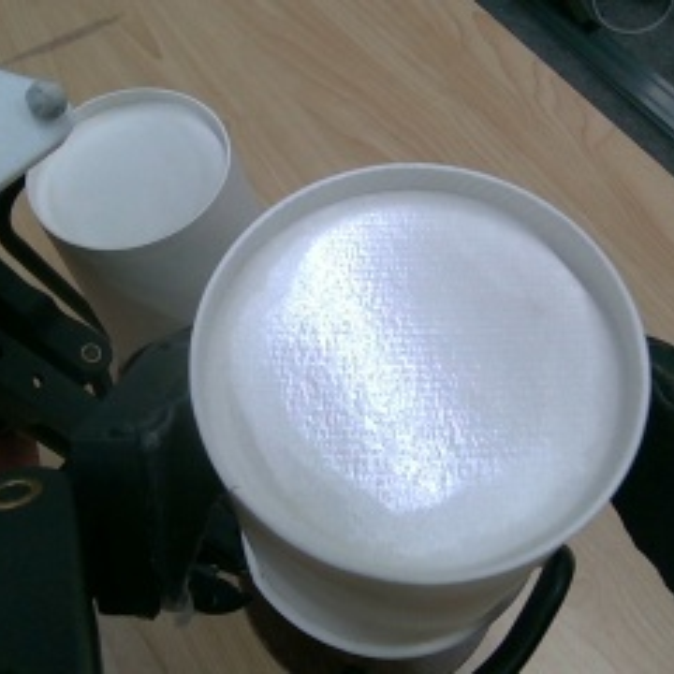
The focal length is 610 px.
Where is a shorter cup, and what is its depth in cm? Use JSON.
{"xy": [136, 175], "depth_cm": 16.1}
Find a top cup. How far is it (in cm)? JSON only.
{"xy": [422, 380], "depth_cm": 7.8}
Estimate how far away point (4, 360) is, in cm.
13.5
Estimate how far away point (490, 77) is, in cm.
37.3
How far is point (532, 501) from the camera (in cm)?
7.1
